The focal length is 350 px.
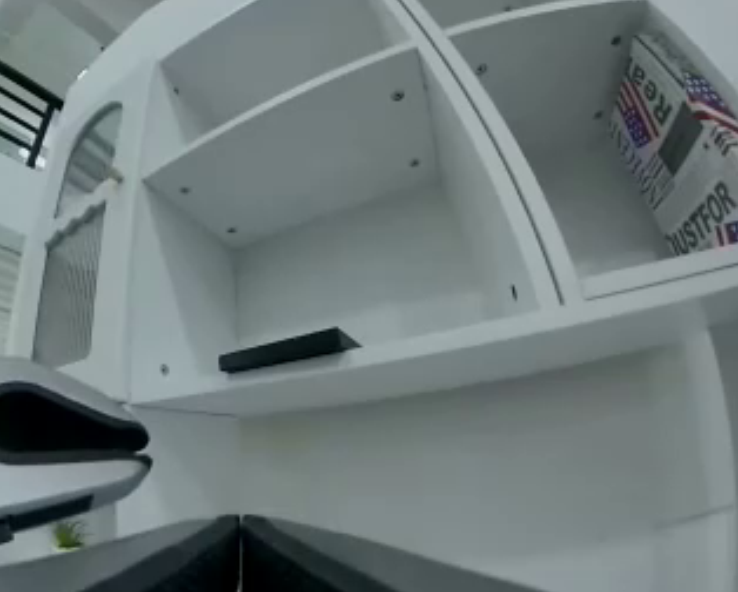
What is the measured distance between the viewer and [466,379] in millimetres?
435

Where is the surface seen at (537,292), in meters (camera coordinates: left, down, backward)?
(-0.121, -0.004, -0.264)

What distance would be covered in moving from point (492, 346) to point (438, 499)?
306 millimetres

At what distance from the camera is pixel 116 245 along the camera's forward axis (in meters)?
0.379

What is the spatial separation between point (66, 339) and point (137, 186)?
0.242 m

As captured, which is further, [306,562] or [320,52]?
[320,52]

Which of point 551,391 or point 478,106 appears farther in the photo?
point 551,391

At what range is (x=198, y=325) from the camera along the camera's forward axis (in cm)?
47.7

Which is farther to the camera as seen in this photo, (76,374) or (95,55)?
(95,55)

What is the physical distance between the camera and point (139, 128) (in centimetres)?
46.2

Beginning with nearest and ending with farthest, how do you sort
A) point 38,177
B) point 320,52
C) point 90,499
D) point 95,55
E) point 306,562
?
point 306,562, point 90,499, point 320,52, point 38,177, point 95,55

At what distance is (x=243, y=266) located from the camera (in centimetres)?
63.1

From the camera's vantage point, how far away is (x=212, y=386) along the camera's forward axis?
0.965ft

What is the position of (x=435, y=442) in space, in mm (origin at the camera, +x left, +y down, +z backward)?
(-101, 200, -490)

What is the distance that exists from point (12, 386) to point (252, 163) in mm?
427

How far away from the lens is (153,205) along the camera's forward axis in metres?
0.440

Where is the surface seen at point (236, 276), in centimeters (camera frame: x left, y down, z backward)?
(24.1, -4.1, -62.8)

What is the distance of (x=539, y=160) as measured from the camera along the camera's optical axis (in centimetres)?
55.3

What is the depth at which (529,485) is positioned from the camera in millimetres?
447

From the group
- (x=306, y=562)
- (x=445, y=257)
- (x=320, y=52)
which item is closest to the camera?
(x=306, y=562)

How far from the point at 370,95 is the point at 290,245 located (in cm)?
29.0

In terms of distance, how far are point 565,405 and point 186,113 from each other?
2.636 feet

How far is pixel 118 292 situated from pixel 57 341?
0.517ft
